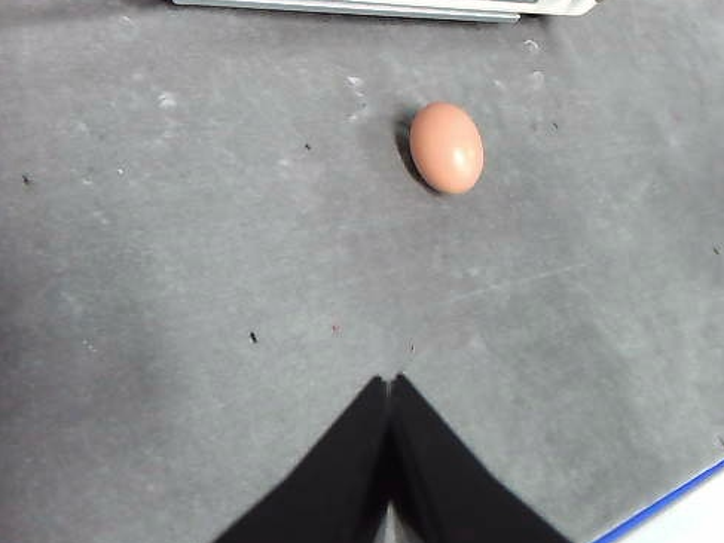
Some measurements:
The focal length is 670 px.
**Question:** The egg is how far from the camera (mm)?
**Answer:** around 401 mm

**Question:** Does the egg fit in 80 mm of space side to side? (yes/no)
**Answer:** yes

